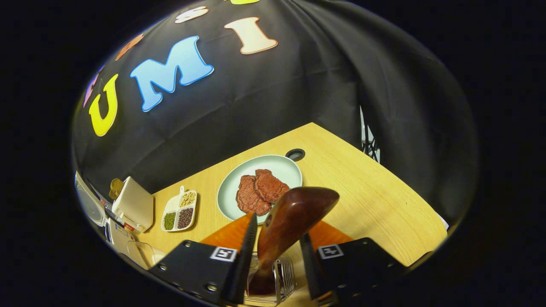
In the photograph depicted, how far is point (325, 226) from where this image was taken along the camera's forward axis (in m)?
0.104

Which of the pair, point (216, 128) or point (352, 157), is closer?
point (352, 157)

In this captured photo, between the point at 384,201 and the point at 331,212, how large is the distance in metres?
0.102

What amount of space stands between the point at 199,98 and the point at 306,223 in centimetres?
53.2

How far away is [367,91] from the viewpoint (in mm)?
396

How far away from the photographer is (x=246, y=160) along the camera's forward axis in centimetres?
40.8

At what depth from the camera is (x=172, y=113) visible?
15.54 inches

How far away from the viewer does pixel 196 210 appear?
0.292 m

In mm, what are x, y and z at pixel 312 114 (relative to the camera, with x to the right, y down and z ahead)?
(169, -206, 552)

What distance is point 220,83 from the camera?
16.03 inches

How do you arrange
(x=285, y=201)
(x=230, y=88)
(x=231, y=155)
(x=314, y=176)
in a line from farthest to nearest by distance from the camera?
(x=231, y=155) → (x=230, y=88) → (x=314, y=176) → (x=285, y=201)

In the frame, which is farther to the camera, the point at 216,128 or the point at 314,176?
the point at 216,128

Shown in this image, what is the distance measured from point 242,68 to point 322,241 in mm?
567

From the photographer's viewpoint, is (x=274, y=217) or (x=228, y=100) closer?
(x=274, y=217)

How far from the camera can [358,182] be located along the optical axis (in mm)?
224

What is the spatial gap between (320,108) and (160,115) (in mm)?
665

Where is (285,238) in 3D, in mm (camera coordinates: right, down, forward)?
(7, 57, 69)

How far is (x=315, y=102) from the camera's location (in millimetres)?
524

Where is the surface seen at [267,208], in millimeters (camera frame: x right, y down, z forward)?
(-11, 106, 231)

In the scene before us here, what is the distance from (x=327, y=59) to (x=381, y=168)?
0.528m

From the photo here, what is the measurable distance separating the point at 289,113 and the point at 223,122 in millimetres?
263

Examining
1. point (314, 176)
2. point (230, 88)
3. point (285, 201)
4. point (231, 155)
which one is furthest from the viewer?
point (231, 155)

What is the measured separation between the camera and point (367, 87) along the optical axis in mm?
381
